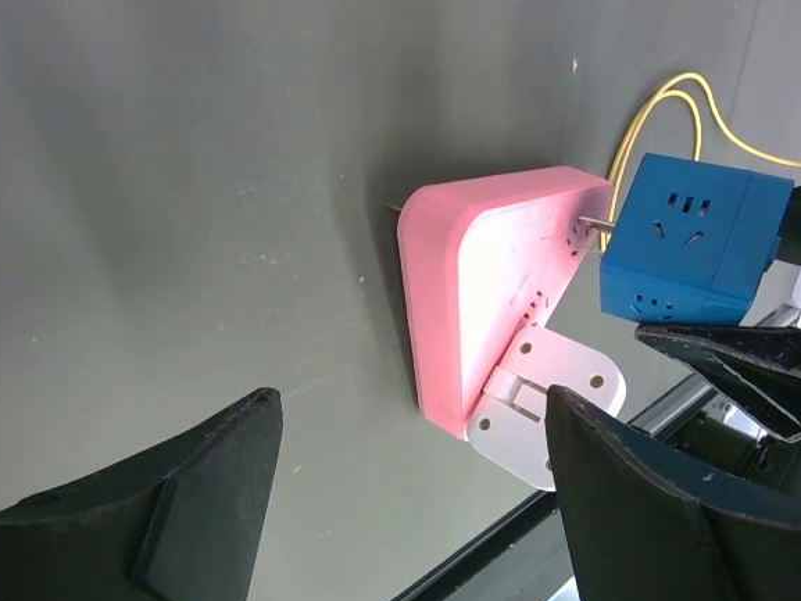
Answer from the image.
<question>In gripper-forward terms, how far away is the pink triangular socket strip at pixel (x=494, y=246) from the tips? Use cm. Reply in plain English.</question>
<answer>Only counting the approach direction, the pink triangular socket strip at pixel (x=494, y=246) is forward of the fingertip plane by 8.1 cm.</answer>
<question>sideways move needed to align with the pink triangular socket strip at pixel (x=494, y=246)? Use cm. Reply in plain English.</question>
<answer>Centering the tool tip on the pink triangular socket strip at pixel (x=494, y=246) calls for a sideways translation of 3.2 cm right.</answer>
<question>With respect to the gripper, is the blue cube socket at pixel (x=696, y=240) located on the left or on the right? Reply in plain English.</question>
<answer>To grasp the blue cube socket at pixel (x=696, y=240), the jaws have to slide right.</answer>
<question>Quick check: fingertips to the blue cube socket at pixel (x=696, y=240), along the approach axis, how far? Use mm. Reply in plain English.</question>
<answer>The approach depth from the fingertips to the blue cube socket at pixel (x=696, y=240) is about 86 mm.</answer>
